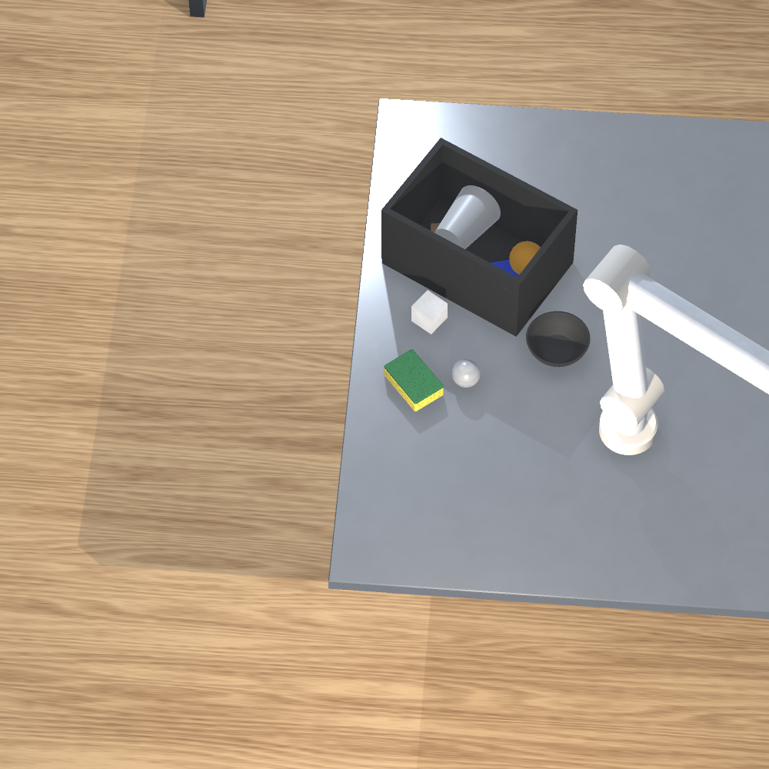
Can you estimate how far the bowl seen at (x=557, y=338) is from the cup seen at (x=469, y=216), in m?
0.28 metres

Camera-to-pixel (x=154, y=221) range, in m?
6.39 metres

Give me the range from the camera to the bowl seen at (x=557, y=338). Measure in m.
5.25 metres

What distance separates the sponge seen at (x=414, y=380) from the block seen at (x=429, y=311), in m?
0.14 metres

